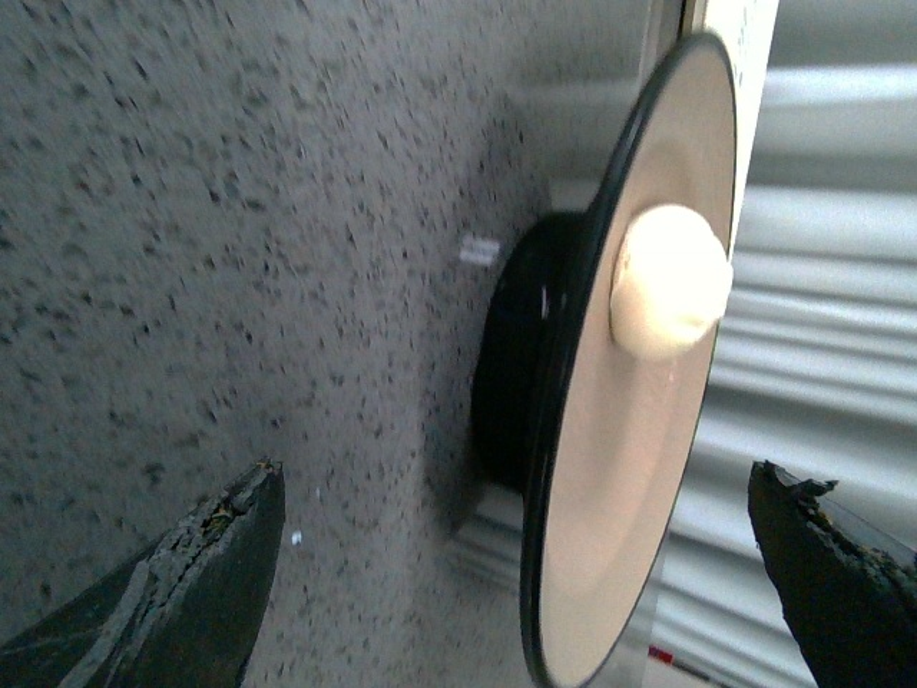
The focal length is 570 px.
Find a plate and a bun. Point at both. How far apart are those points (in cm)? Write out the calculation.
Plate: pixel (602, 475), depth ≈ 25.1 cm
Bun: pixel (669, 280), depth ≈ 19.5 cm
Offset in the image plane ≈ 7.9 cm
Depth offset = 25.1 − 19.5 = 5.6 cm
Distance = √(offset in the image plane² + depth offset²) = √(7.9² + 5.6²) = 9.7 cm
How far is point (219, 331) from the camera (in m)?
0.101
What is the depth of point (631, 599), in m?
0.244
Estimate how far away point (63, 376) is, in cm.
8.1
